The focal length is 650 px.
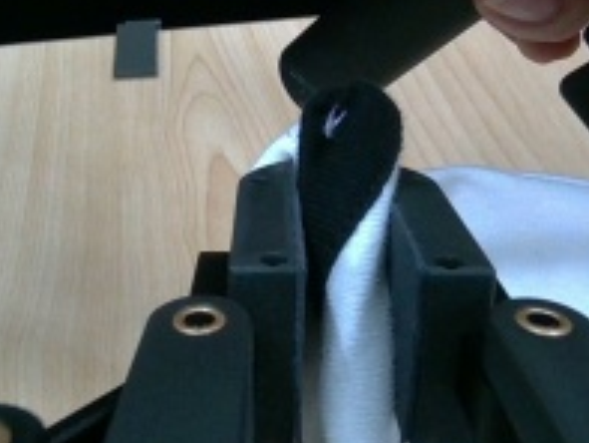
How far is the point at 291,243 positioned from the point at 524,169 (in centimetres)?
21.8

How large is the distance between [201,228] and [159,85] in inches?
3.65

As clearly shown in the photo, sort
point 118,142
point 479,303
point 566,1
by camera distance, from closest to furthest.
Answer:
point 479,303 → point 566,1 → point 118,142

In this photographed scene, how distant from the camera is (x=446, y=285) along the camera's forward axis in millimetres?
75

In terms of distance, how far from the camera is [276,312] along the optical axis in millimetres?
75

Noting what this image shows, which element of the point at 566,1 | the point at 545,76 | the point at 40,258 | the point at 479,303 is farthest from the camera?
the point at 545,76

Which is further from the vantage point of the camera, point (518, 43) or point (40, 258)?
point (40, 258)

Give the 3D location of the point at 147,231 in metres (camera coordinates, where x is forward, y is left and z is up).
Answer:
(0.246, 0.056, -0.004)

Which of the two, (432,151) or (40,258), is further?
(432,151)

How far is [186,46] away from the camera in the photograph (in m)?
0.326

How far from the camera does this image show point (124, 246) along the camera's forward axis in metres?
0.241

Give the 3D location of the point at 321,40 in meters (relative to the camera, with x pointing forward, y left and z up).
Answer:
(0.149, -0.006, 0.042)

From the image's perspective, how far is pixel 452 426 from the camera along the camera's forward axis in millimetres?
81

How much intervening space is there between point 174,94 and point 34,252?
103 mm

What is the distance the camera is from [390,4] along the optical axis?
5.28 inches

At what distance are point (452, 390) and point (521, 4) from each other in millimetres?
68

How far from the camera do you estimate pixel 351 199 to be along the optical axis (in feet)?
0.301

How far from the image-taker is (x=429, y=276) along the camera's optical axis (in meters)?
0.075

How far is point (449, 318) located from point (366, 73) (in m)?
0.085

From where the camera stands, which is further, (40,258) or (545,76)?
(545,76)

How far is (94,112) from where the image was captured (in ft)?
0.954

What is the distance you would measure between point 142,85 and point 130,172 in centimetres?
5.8

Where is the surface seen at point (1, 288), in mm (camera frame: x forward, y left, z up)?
(227, 103, -24)
